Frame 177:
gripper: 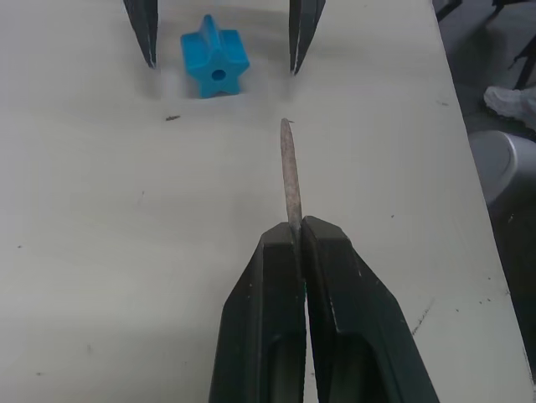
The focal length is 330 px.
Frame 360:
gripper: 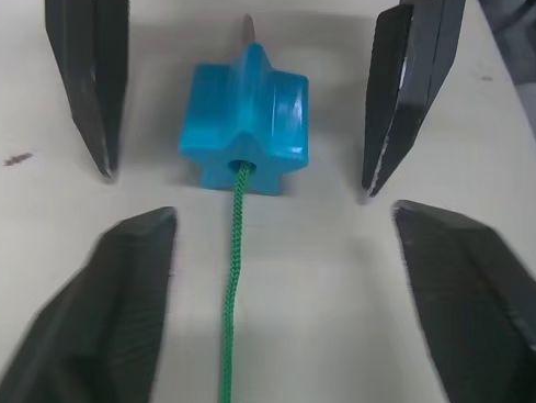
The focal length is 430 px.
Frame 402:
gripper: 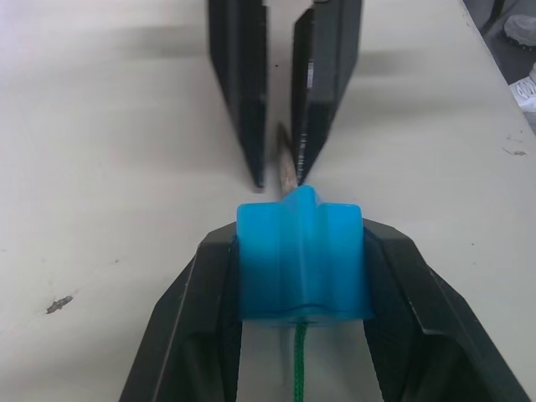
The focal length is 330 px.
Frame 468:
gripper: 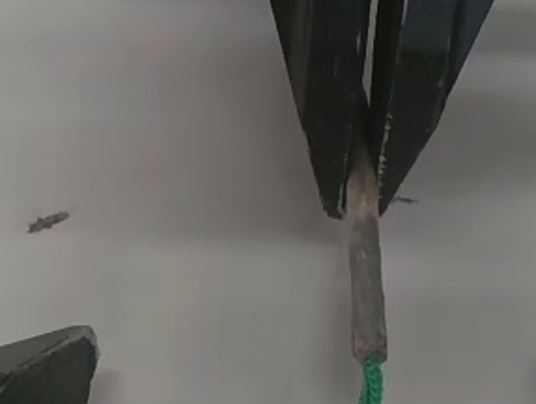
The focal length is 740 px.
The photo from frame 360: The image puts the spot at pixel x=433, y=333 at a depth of 85 mm.
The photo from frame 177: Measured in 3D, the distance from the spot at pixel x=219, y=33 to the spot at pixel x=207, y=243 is 106 mm.
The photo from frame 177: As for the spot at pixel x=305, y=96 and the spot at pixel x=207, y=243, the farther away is the spot at pixel x=305, y=96.
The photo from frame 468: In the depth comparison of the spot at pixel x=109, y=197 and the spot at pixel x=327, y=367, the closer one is the spot at pixel x=327, y=367.
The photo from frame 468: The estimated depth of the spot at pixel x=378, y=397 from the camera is 104 mm.
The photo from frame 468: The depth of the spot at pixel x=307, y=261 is 119 mm.
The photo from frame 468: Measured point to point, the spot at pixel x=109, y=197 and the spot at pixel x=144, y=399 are 38 mm apart.
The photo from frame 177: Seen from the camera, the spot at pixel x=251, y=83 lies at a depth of 186 mm.
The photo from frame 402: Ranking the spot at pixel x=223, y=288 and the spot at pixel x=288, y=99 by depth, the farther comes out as the spot at pixel x=288, y=99.
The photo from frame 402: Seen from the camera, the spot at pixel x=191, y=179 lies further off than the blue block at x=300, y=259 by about 35 mm.
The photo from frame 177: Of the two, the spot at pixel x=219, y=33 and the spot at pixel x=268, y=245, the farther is the spot at pixel x=219, y=33.
